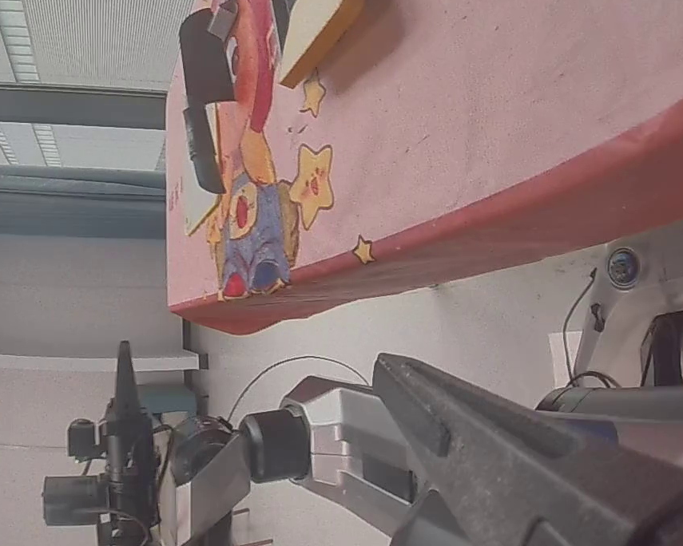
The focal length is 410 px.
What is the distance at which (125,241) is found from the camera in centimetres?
351.5

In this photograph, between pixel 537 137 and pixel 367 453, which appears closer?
pixel 537 137

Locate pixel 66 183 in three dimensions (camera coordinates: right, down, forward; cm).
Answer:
(-154.7, -46.1, 198.5)

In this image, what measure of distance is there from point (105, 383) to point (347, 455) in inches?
142.07

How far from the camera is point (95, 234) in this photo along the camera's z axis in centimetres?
311.0

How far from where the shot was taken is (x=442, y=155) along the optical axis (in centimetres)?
20.4

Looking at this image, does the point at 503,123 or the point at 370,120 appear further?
the point at 370,120

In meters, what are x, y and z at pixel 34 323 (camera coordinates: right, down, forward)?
(-2.634, 0.614, 3.099)

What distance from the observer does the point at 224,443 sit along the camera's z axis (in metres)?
0.447

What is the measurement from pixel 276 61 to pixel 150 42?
1.218 m

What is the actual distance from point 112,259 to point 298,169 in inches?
147.00

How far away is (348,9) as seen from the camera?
202 millimetres

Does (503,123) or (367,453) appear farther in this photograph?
(367,453)

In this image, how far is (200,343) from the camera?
371.5 cm

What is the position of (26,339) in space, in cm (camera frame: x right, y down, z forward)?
(-268.2, 76.9, 305.8)

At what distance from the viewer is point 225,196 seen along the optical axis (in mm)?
529

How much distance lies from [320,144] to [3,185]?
7.947 ft

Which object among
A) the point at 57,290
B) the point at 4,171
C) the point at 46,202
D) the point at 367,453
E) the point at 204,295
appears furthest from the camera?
the point at 57,290

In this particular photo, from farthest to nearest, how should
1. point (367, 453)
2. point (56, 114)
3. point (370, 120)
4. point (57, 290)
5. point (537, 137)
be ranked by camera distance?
point (57, 290) → point (56, 114) → point (367, 453) → point (370, 120) → point (537, 137)

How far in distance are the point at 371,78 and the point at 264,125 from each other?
0.183 meters

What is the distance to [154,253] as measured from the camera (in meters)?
3.663

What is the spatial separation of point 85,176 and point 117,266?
5.399 ft

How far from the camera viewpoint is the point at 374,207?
0.255 m
